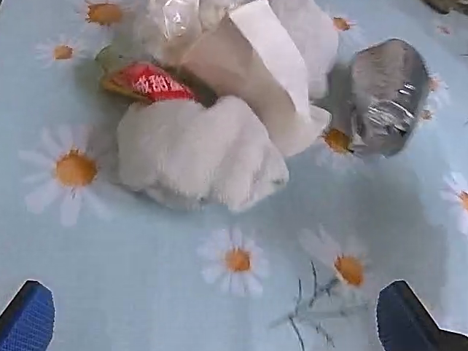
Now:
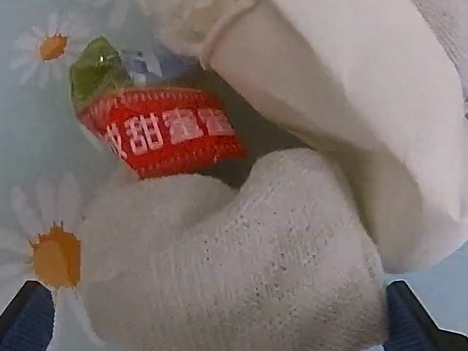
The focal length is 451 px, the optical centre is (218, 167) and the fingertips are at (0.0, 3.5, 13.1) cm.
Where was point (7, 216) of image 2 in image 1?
[37, 144]
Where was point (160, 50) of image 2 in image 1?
[147, 56]
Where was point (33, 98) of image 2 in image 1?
[53, 78]
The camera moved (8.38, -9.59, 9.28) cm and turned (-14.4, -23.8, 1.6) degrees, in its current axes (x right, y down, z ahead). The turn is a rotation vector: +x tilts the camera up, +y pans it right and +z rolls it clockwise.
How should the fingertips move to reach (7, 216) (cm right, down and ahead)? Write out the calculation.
Same point in image 1: (37, 144)
Lens distortion: significant, but it mostly cancels in the depth
Without the rotation = (37, 144) rotated by (14.4, 23.8, -1.6) degrees = (229, 33)
Parallax in x = 229 − 7 = 222 px
Pixels from centre = 229 − 218 = 11 px
Depth = (focal length × move right − pixels from centre × move ahead) / parallax = (451 × 8.38 − 11 × 9.28) / 222 = (3779.38 − 102.08) / 222 = 3677.3 / 222 = 16.6 cm
Right of the camera ≈ -8.5 cm
Down from the camera ≈ 2.0 cm
Offset = (right, down, depth) − fingertips = (-8.5, 2.0, 16.6) − (0.0, 3.5, 13.1) = (-8.5, -1.5, 3.5) cm
Between the fingers? no
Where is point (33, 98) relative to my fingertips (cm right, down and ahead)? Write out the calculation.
Same point in image 1: (53, 78)
Lens distortion: significant, but it mostly cancels in the depth
Without the rotation = (53, 78) rotated by (14.4, 23.8, -1.6) degrees = (239, -38)
Parallax in x = 239 − 33 = 206 px
Pixels from centre = 239 − 218 = 21 px
Depth = (focal length × move right − pixels from centre × move ahead) / parallax = (451 × 8.38 − 21 × 9.28) / 206 = (3779.38 − 194.88) / 206 = 3584.5 / 206 = 17.4 cm
Right of the camera ≈ -7.6 cm
Down from the camera ≈ -2.9 cm
Offset = (right, down, depth) − fingertips = (-7.6, -2.9, 17.4) − (0.0, 3.5, 13.1) = (-7.6, -6.4, 4.3) cm
Between the fingers? no
